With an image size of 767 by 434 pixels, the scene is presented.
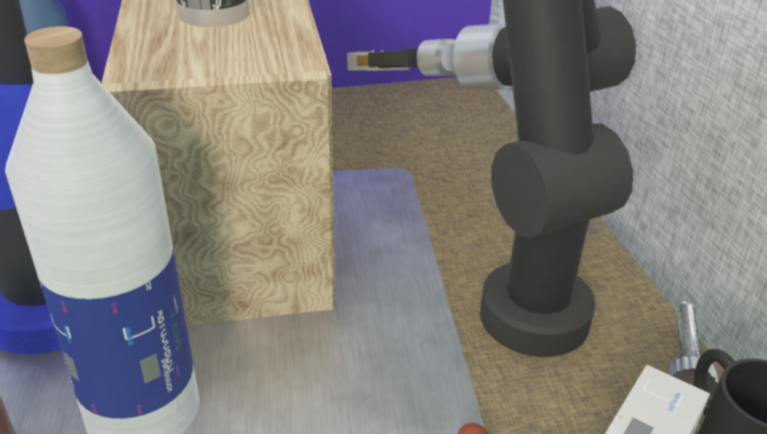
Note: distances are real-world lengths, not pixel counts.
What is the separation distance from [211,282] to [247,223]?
6.9cm

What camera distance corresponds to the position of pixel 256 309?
2.258ft

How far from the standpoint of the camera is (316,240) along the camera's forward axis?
0.66 meters

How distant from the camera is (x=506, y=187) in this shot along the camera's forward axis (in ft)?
2.00

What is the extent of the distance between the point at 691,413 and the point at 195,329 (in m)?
0.41

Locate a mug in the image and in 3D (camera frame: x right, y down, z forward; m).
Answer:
(741, 389), at (0.263, 0.127, 0.560)

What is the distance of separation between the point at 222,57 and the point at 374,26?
0.51m

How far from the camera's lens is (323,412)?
0.61 metres

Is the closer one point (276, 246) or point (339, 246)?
point (276, 246)

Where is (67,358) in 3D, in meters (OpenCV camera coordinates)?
(-0.219, 0.098, 0.528)

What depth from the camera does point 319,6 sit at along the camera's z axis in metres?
1.04

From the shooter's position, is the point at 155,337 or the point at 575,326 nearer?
the point at 155,337

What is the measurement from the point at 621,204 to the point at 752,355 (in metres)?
0.28

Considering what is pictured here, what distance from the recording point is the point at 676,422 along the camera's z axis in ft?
1.59

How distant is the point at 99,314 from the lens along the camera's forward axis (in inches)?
19.25

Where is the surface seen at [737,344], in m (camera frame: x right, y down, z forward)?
(0.362, 0.130, 0.779)

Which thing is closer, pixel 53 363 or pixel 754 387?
pixel 754 387

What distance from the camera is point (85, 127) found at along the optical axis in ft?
1.43
